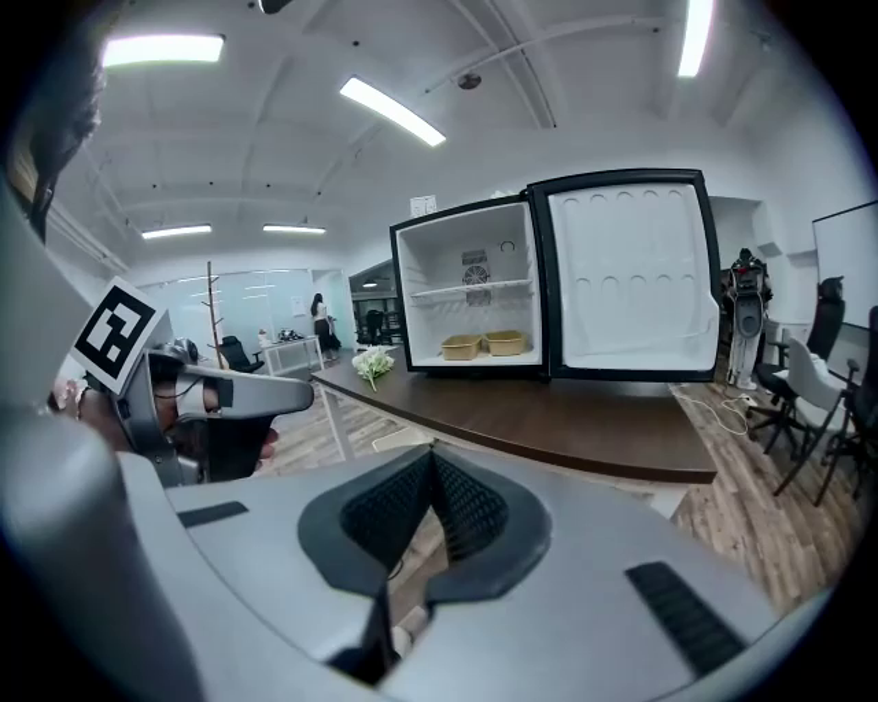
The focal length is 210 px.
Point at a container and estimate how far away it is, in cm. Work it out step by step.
Location: (458, 348)
Opposite edges: (442, 347), (480, 347)
Apparent size = 480 - 442 = 38 px
Physical size ≈ 11.3 cm
Distance = focal length * physical size / apparent size = 210 * 11.3 / 38 = 62.4 cm
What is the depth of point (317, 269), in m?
4.498
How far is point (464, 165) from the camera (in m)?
2.596
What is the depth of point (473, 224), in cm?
55.3
